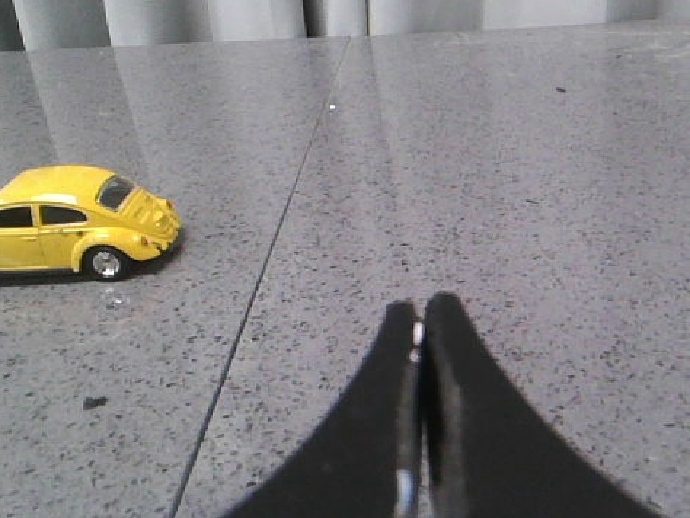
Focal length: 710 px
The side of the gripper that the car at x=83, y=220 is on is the left.
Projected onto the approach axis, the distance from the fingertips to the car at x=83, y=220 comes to 17.5 cm.
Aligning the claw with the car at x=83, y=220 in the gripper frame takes 14.4 cm to the left and 6.0 cm down.
